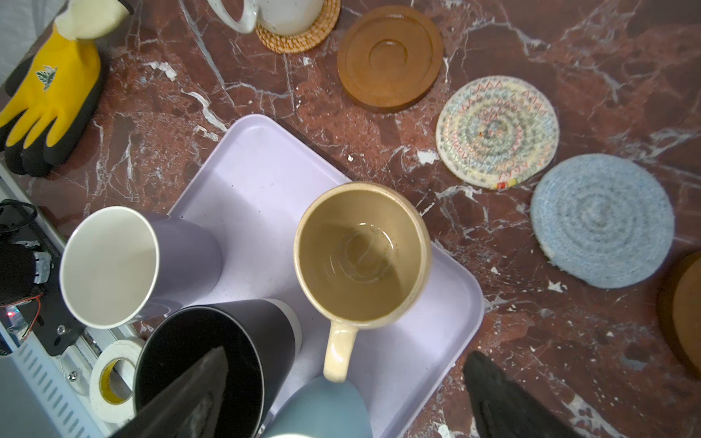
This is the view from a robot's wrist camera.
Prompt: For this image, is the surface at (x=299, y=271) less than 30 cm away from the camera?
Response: Yes

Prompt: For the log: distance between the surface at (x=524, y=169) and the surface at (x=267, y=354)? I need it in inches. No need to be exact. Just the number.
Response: 10

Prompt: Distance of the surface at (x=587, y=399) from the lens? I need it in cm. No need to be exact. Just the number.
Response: 20

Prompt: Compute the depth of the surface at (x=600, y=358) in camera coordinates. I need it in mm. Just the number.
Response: 206

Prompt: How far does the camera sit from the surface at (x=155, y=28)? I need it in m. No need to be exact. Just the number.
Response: 0.33

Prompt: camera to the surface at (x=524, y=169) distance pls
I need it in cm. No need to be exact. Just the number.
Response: 23

